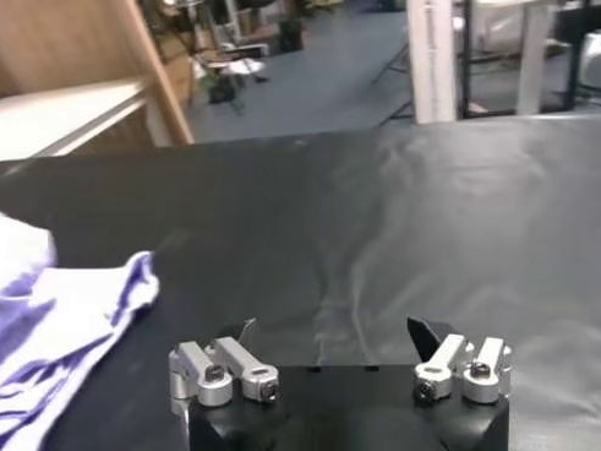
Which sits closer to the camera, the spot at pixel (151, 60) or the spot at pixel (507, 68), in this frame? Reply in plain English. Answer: Of the spot at pixel (151, 60) and the spot at pixel (507, 68), the shallower in depth is the spot at pixel (151, 60).
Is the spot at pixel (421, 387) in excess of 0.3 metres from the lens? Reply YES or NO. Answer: NO.
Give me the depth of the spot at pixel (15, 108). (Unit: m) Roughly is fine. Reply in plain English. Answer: Looking through the camera, the spot at pixel (15, 108) is about 1.29 metres away.
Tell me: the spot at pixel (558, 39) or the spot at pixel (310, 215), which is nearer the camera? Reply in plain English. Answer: For the spot at pixel (558, 39) versus the spot at pixel (310, 215), closer to the camera is the spot at pixel (310, 215).
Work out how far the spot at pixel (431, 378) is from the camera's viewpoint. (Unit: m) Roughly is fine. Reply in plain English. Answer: The spot at pixel (431, 378) sits 0.14 metres from the camera.
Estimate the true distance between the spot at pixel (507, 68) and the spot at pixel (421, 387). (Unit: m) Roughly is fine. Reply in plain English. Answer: Measured in 3D, the distance from the spot at pixel (507, 68) to the spot at pixel (421, 387) is 3.35 metres.
